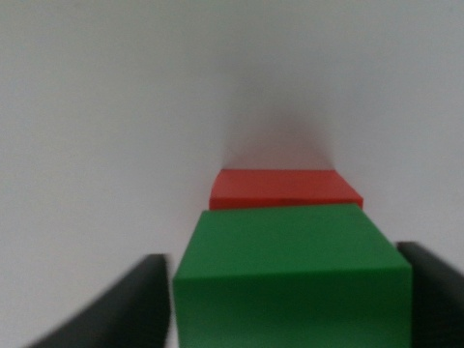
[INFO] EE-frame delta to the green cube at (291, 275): 0.2 cm to the right, 1.5 cm up, 1.6 cm back
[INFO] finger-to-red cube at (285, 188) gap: 4.7 cm
